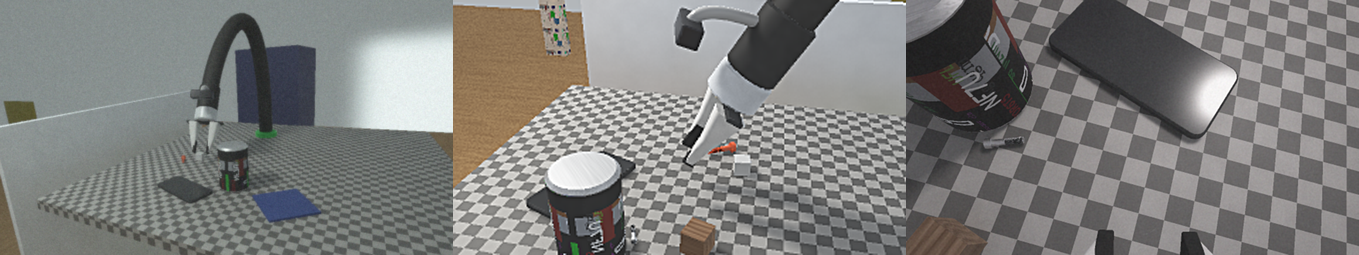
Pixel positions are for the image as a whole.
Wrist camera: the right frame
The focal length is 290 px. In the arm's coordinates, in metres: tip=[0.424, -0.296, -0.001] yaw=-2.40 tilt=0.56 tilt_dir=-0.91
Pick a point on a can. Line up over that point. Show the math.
Can: at (965, 63)
Spot straight below the gripper: (1138, 240)
Gap right in the picture ≈ -0.094 m
Gap up in the picture ≈ 0.082 m
Picture right, in the arm's axes = (cos(yaw), sin(yaw)) = (cos(-2.40), sin(-2.40)) = (-0.737, -0.675)
Picture up, in the arm's axes = (-sin(yaw), cos(yaw)) = (0.675, -0.737)
Move = gap right * picture right + gap up * picture up = -0.094 * (-0.737, -0.675) + 0.082 * (0.675, -0.737) = (0.125, 0.003) m
New position = tip + move = (0.424, -0.296) + (0.125, 0.003) = (0.549, -0.293) m
Length of the move = sqrt(0.125^2 + 0.003^2) = 0.125 m
Lined up before moving (within 0.02 m)? 0.125 >= 0.02, so no
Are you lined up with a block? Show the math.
Block: at (944, 239)
Spot straight below the gripper: (1138, 240)
Gap right in the picture ≈ -0.112 m
Gap up in the picture ≈ -0.001 m
Picture right, in the arm's axes = (cos(yaw), sin(yaw)) = (cos(-2.40), sin(-2.40)) = (-0.737, -0.675)
Picture up, in the arm's axes = (-sin(yaw), cos(yaw)) = (0.675, -0.737)
Move = gap right * picture right + gap up * picture up = -0.112 * (-0.737, -0.675) + (-0.001) * (0.675, -0.737) = (0.082, 0.076) m
New position = tip + move = (0.424, -0.296) + (0.082, 0.076) = (0.506, -0.220) m
Length of the move = sqrt(0.082^2 + 0.076^2) = 0.112 m
Lined up (within 0.02 m)? 0.112 >= 0.02, so no
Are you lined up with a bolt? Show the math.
Bolt: at (1002, 141)
Spot straight below the gripper: (1138, 240)
Gap right in the picture ≈ -0.099 m
Gap up in the picture ≈ 0.064 m
Picture right, in the arm's axes = (cos(yaw), sin(yaw)) = (cos(-2.40), sin(-2.40)) = (-0.737, -0.675)
Picture up, in the arm's axes = (-sin(yaw), cos(yaw)) = (0.675, -0.737)
Move = gap right * picture right + gap up * picture up = -0.099 * (-0.737, -0.675) + 0.064 * (0.675, -0.737) = (0.116, 0.020) m
New position = tip + move = (0.424, -0.296) + (0.116, 0.020) = (0.540, -0.276) m
Length of the move = sqrt(0.116^2 + 0.020^2) = 0.118 m
Lined up (within 0.02 m)? 0.118 >= 0.02, so no
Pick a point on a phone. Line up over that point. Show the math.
Phone: at (1146, 64)
Spot straight below the gripper: (1138, 240)
Gap right in the picture ≈ 0.003 m
Gap up in the picture ≈ 0.133 m
Picture right, in the arm's axes = (cos(yaw), sin(yaw)) = (cos(-2.40), sin(-2.40)) = (-0.737, -0.675)
Picture up, in the arm's axes = (-sin(yaw), cos(yaw)) = (0.675, -0.737)
Move = gap right * picture right + gap up * picture up = 0.003 * (-0.737, -0.675) + 0.133 * (0.675, -0.737) = (0.088, -0.100) m
New position = tip + move = (0.424, -0.296) + (0.088, -0.100) = (0.512, -0.396) m
Length of the move = sqrt(0.088^2 + (-0.100)^2) = 0.133 m
Lined up before moving (within 0.02 m)? 0.133 >= 0.02, so no
